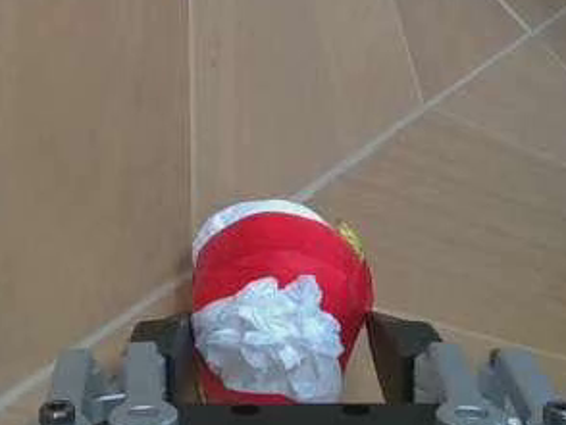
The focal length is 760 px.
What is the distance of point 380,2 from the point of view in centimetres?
44.8

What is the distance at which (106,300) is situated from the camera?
8.90 inches

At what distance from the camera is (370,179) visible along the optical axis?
1.109 ft

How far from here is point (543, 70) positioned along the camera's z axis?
1.733ft

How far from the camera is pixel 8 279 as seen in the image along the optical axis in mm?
211

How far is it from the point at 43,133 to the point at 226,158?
73mm

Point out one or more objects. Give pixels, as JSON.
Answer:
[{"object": "crumpled red-and-white scrap", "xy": [274, 304]}]

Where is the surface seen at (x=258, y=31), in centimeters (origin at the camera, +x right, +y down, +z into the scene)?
(-1.2, -8.7, 35.7)

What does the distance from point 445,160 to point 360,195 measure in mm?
77

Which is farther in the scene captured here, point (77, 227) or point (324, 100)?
point (324, 100)

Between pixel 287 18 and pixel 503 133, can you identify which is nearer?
pixel 287 18

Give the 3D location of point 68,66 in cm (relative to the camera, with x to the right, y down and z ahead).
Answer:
(-8.0, -5.4, 27.3)

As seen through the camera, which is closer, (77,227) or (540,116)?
(77,227)

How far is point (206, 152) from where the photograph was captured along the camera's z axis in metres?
0.288

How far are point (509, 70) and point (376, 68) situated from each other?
5.51 inches

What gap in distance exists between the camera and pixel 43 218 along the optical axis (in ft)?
0.755

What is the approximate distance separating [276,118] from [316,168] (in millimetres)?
28

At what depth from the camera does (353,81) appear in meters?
0.378
